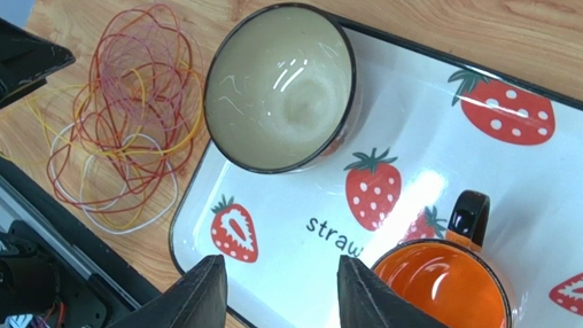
- With pixel x growing to the right, is the orange mug at (x=432, y=270)'s x-coordinate smaller or larger than the gripper's in the camera image?
- Larger
- If this photo were mirrored horizontally, on which side of the orange mug at (x=432, y=270) would the gripper appear, right or left?
- Right
